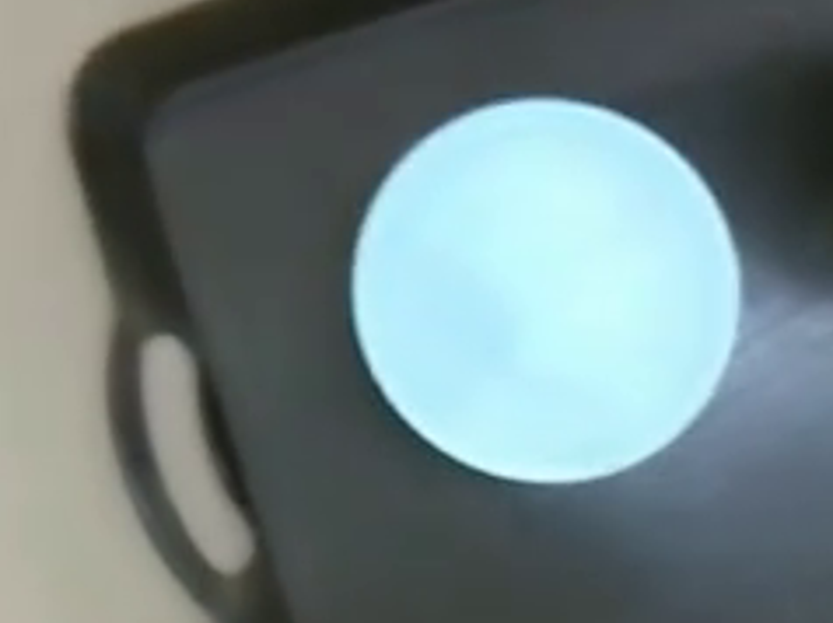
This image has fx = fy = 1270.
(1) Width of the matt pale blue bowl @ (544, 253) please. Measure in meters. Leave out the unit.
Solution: 0.128
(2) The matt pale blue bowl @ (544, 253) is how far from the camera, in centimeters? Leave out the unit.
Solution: 41.6
